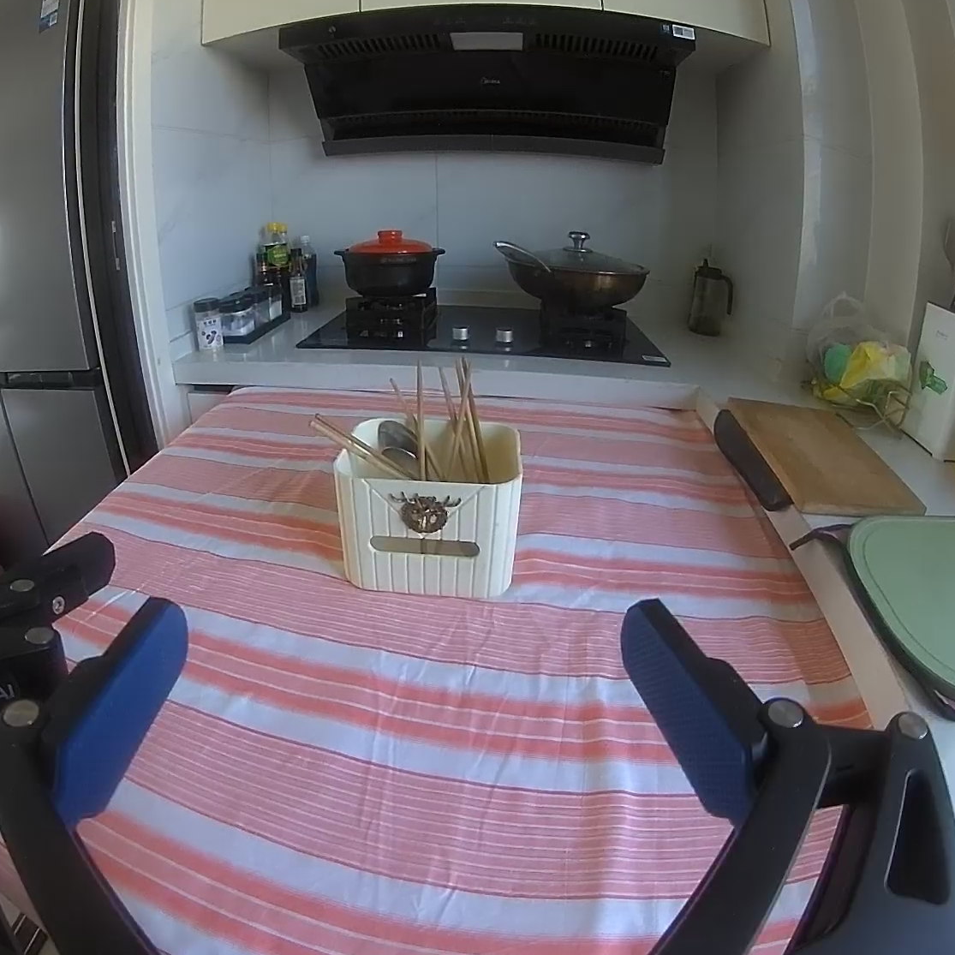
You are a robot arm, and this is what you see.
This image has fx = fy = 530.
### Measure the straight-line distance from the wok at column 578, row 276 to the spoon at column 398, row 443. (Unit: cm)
Roughly 64.7 centimeters in a straight line.

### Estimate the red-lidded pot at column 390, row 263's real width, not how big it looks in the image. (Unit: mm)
About 208 millimeters across.

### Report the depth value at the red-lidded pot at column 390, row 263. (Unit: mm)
Around 1095 millimeters.

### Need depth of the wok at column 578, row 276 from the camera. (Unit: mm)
Roughly 969 millimeters from the viewpoint.

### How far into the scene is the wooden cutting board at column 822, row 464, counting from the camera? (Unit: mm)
518 millimeters from the camera.

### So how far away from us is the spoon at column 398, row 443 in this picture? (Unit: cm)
54.3 centimeters or so.

